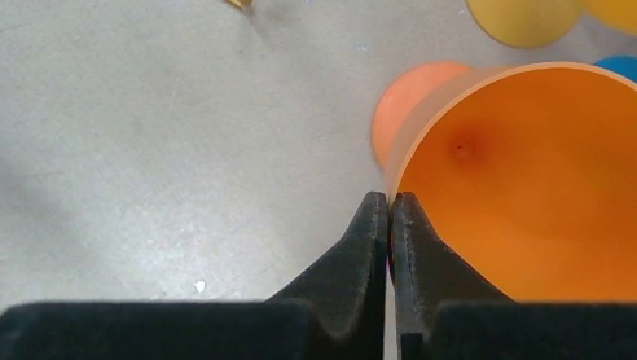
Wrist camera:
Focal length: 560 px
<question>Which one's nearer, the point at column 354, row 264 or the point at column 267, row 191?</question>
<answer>The point at column 354, row 264.</answer>
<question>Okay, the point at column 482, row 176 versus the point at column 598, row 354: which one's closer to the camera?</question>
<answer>The point at column 598, row 354.</answer>
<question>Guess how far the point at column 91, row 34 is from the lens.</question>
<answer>11.3 inches.</answer>
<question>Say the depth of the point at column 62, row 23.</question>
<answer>11.3 inches.</answer>
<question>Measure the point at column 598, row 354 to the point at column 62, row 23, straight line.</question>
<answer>11.9 inches.</answer>
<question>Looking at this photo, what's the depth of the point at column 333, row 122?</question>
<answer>11.9 inches.</answer>
